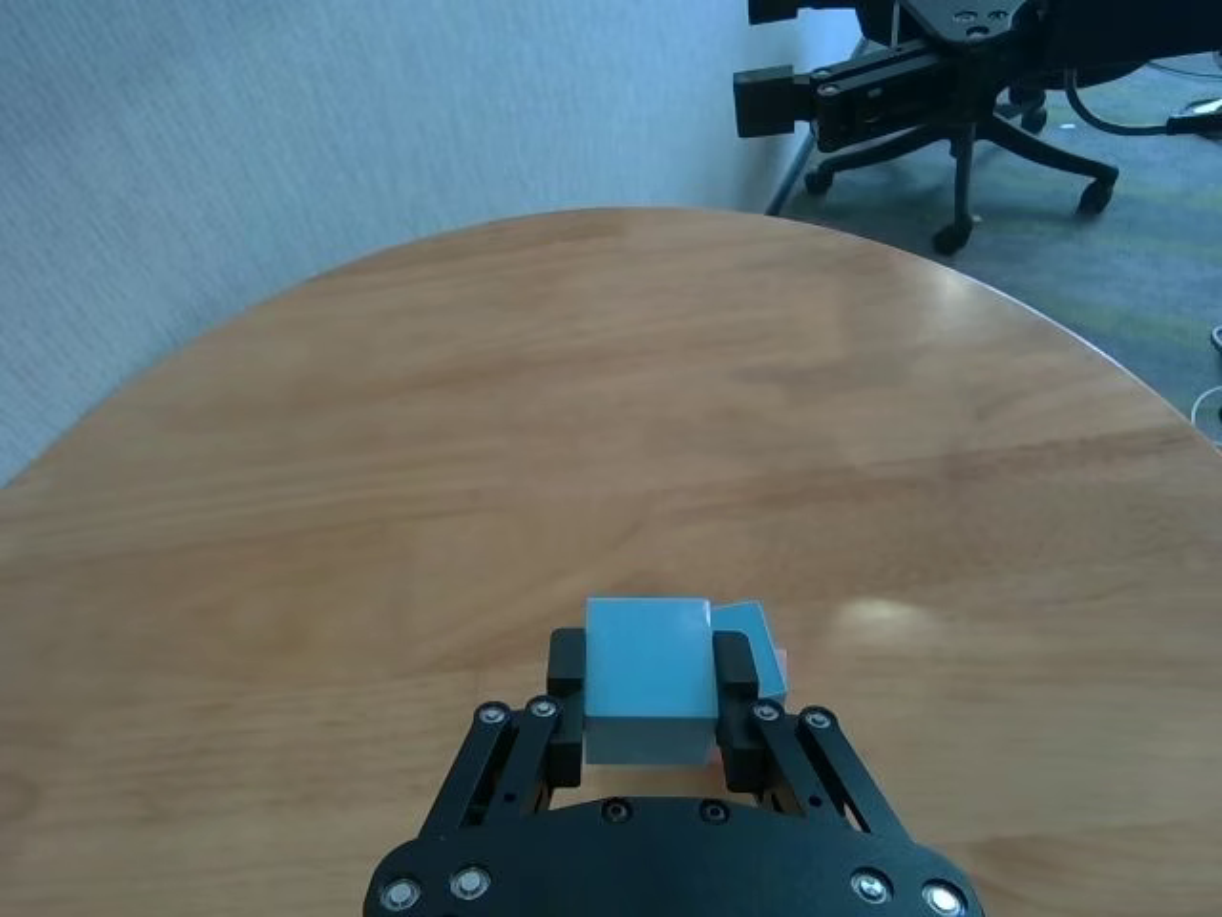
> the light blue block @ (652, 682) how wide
Somewhere near 28 mm.
